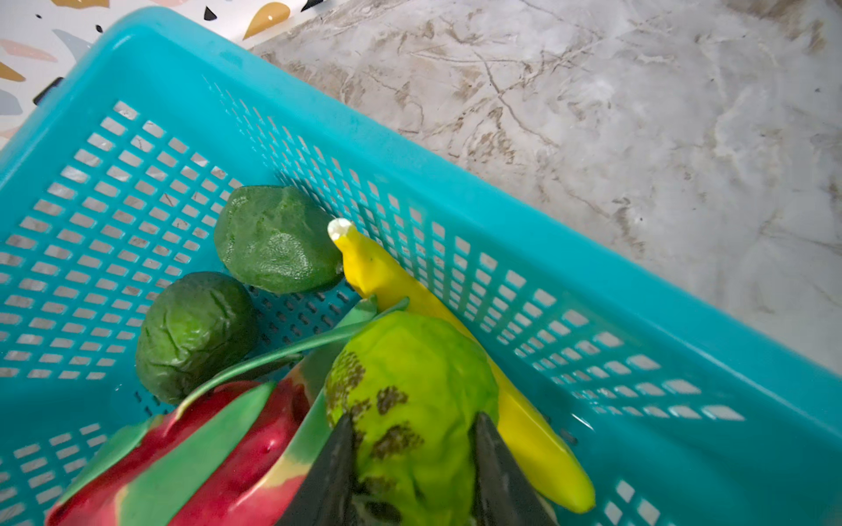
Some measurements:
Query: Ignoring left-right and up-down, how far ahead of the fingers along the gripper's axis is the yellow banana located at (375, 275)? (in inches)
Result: 3.1 inches.
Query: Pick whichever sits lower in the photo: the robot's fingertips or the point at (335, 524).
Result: The point at (335, 524).
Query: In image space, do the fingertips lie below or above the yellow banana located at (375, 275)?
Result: Below.
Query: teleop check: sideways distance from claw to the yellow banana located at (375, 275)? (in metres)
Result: 0.019 metres to the left.
